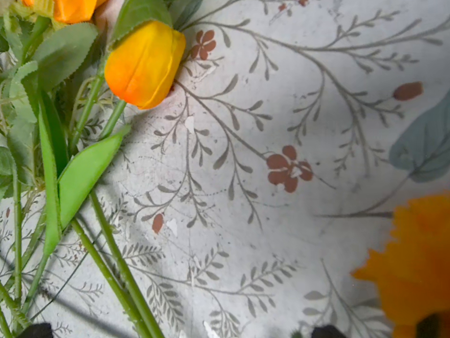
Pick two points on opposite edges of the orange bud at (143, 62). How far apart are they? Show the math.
Real size ≈ 3.1 cm
Edge pixels: (115, 49), (174, 76)
Size in pixels = √((174 - 115)² + (76 - 49)²) = 65 px
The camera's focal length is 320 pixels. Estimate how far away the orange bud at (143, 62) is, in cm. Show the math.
Depth = focal length · real size / size in pixels = 320 · 3.1 / 65 = 15.3 cm
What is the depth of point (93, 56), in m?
0.229
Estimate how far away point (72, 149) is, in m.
0.214
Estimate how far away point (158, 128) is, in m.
0.190
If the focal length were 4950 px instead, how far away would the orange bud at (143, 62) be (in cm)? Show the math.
Depth = focal length · real size / size in pixels = 4950 · 3.1 / 65 = 236.1 cm
